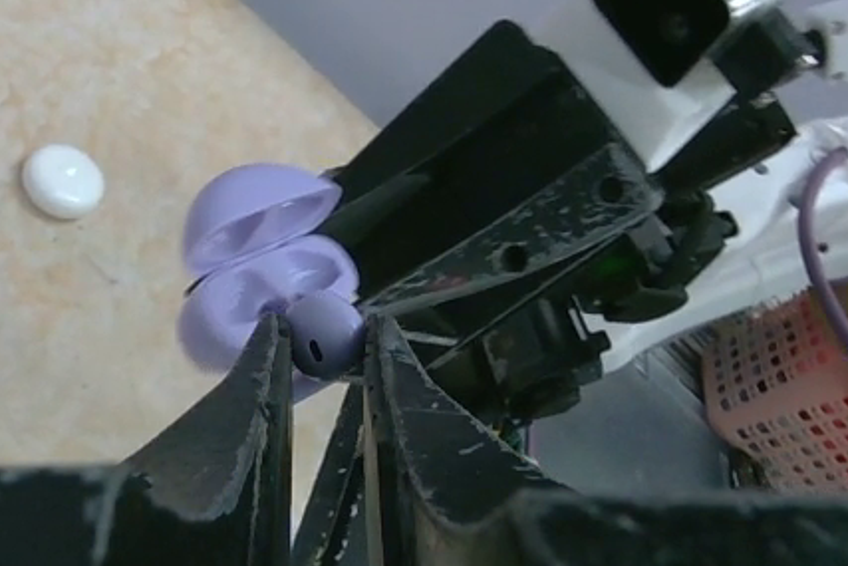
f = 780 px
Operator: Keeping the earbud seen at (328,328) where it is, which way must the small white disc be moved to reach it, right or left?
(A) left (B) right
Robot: (B)
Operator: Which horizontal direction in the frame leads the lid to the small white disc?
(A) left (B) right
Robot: (A)
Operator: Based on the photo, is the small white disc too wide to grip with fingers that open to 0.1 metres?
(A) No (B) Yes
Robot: (A)
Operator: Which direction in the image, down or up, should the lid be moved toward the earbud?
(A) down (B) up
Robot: (A)
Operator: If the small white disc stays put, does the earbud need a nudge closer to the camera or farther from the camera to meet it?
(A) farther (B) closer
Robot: (A)
